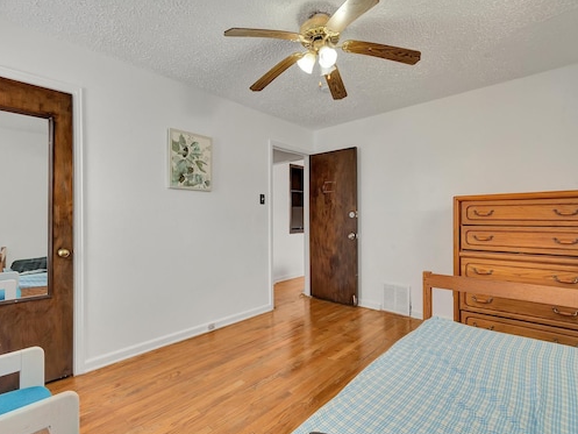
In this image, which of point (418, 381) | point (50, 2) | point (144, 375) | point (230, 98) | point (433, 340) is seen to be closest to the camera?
point (418, 381)

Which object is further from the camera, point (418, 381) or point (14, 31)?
point (14, 31)

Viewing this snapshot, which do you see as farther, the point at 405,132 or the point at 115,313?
the point at 405,132

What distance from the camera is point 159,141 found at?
2650mm

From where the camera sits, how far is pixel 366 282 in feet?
12.1

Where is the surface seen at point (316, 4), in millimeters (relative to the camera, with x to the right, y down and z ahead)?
(167, -1238, 1740)

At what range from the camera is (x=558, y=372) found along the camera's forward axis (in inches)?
42.9

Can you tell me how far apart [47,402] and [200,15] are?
2.06m

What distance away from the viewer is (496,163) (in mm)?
2756

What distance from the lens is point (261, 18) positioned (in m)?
1.89

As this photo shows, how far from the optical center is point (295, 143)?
13.0 feet

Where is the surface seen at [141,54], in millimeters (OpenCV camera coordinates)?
(-1129, -1249, 2340)

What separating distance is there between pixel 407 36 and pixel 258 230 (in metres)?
2.33

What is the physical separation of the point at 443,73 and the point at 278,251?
3.86m

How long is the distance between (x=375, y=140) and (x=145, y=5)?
265 cm

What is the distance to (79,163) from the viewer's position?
2.22 metres

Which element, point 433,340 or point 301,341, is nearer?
point 433,340

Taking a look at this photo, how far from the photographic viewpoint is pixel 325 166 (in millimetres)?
4004

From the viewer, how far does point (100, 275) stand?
230cm

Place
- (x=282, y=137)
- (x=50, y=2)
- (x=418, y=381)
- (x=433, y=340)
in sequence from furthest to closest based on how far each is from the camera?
(x=282, y=137)
(x=50, y=2)
(x=433, y=340)
(x=418, y=381)

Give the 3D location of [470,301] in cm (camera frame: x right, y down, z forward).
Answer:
(145, 68, 227)

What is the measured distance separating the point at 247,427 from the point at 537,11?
2972 millimetres

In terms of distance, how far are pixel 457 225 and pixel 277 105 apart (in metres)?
2.20
